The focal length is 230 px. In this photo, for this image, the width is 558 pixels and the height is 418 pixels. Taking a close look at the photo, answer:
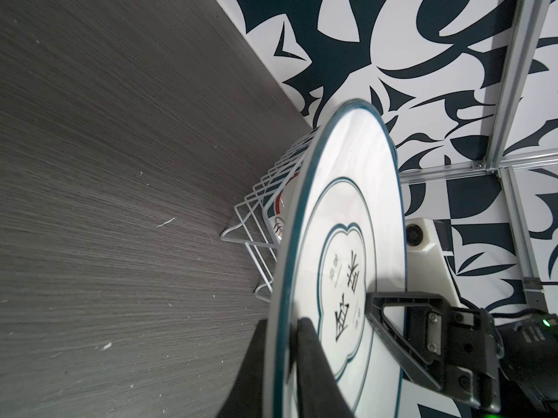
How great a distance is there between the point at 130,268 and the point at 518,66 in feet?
2.198

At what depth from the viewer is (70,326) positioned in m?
0.192

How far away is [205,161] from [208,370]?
25.1 centimetres

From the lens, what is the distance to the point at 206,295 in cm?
30.3

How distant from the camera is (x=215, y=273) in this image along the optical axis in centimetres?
31.8

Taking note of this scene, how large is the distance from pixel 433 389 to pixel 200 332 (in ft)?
0.791

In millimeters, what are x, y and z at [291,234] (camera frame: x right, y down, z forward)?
(4, 8, 77)

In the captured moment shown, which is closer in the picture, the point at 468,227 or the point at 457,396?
the point at 457,396

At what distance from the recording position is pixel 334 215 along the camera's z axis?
0.435ft

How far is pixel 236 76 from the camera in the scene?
382 millimetres

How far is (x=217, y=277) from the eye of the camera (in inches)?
12.61

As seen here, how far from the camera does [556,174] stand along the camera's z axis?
630 millimetres

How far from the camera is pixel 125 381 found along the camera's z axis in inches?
8.75

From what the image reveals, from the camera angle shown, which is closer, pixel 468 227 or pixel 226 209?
pixel 226 209

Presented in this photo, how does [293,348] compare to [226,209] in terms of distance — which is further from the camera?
[226,209]

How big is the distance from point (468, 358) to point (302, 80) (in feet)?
1.691

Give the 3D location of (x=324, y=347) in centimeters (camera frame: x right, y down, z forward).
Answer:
(2.4, 6.8, 12.5)
